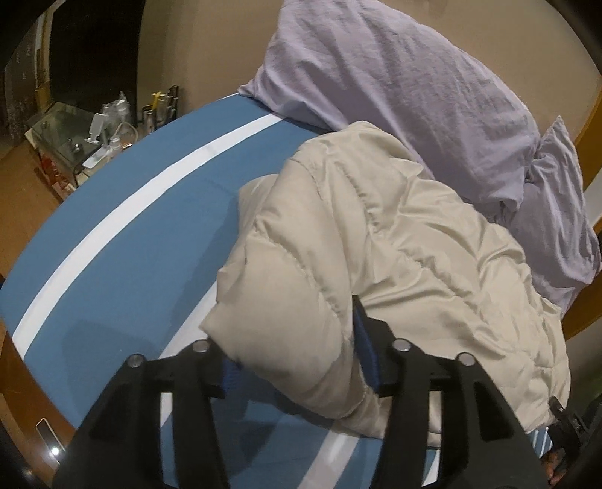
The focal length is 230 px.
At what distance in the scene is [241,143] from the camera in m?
0.299

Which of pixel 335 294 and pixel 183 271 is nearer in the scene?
pixel 335 294

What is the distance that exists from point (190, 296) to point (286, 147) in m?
0.251

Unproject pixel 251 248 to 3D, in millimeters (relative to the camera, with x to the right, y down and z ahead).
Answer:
(-20, 1, 94)

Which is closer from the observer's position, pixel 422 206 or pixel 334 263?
pixel 334 263

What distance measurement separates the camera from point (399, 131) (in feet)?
1.114

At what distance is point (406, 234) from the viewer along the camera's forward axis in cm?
16.4

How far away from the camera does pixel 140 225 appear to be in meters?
0.185

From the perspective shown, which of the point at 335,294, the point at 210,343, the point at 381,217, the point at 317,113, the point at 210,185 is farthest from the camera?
the point at 317,113

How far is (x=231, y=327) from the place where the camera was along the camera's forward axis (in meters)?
0.081

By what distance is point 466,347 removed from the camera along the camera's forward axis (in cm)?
12.5

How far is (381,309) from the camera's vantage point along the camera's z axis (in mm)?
136

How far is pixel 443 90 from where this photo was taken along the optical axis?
0.270 metres

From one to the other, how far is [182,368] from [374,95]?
1.365 ft

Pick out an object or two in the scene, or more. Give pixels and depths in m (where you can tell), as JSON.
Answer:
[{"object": "blue bed sheet", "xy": [132, 243], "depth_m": 0.172}, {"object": "lilac pillows", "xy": [395, 83], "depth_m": 0.290}, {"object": "cream padded jacket", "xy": [376, 233], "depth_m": 0.158}, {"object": "cluttered side table", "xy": [72, 139]}]

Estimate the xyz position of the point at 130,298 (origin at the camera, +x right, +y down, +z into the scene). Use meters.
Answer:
(-0.138, 0.043, 0.147)

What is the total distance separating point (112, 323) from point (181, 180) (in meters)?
0.170

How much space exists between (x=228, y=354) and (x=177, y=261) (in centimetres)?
13.3
